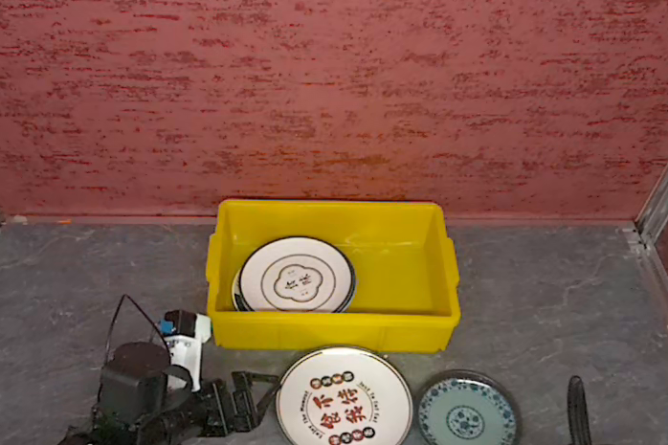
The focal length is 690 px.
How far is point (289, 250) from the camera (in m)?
1.145
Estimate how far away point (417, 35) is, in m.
0.995
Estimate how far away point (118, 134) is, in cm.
113.3
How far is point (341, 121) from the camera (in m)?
1.112
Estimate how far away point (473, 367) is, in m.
1.056
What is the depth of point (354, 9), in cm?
96.5
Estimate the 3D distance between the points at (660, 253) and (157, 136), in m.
0.933
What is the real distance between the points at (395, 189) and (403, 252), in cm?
11.8
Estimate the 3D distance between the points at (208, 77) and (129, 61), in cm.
11.7
